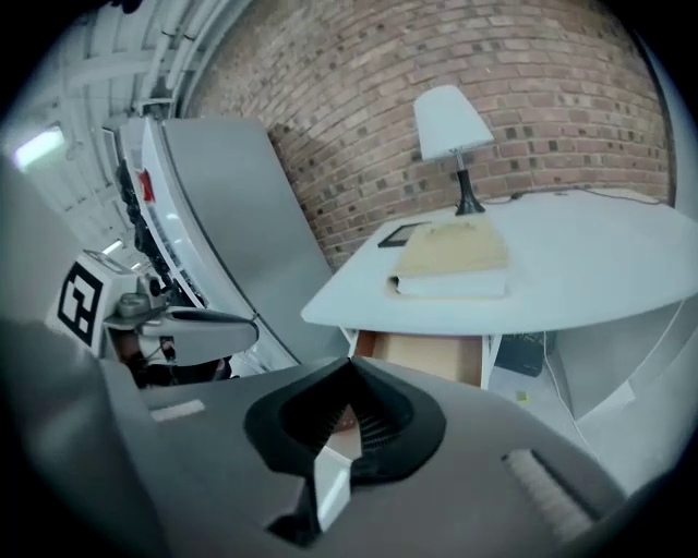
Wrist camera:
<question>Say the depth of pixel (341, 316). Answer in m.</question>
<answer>0.266 m</answer>
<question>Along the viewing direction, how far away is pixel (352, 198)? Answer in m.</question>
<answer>0.747 m</answer>
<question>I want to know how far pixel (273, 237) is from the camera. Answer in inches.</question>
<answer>26.4 in</answer>
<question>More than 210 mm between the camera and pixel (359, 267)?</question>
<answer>Yes</answer>
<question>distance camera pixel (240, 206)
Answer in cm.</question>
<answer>54.6 cm</answer>
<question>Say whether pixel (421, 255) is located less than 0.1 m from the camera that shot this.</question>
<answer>No</answer>
